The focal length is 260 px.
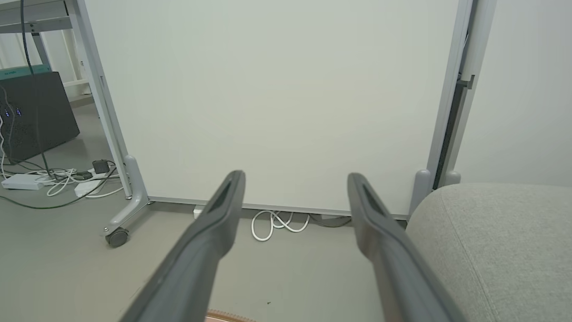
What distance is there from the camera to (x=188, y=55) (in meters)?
0.713

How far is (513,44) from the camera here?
1.767ft

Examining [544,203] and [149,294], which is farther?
[544,203]

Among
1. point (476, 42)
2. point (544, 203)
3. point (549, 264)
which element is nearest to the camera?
point (549, 264)

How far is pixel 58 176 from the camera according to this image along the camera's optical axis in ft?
4.193

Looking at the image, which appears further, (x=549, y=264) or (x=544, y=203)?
(x=544, y=203)

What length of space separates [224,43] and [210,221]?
27.28 inches

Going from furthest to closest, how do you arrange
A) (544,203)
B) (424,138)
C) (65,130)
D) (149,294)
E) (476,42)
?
(65,130), (424,138), (476,42), (544,203), (149,294)

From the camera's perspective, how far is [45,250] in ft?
2.750

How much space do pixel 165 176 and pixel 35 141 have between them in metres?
1.318

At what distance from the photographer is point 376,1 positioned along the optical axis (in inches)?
22.42

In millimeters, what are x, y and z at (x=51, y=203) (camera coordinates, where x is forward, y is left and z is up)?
(1102, 996, -181)

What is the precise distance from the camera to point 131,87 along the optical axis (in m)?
0.792

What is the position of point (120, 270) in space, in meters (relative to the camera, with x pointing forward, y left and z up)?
(0.751, 0.481, -0.316)

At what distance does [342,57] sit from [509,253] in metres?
0.521

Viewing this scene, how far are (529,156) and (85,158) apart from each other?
82.00 inches

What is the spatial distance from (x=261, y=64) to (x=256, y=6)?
133 mm

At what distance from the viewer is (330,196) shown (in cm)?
81.2

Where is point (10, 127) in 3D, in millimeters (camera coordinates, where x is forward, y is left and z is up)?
(1420, 1516, 183)

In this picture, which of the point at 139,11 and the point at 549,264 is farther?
the point at 139,11

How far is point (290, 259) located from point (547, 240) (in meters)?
0.595

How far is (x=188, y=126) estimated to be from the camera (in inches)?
31.88

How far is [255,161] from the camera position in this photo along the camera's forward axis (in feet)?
2.668
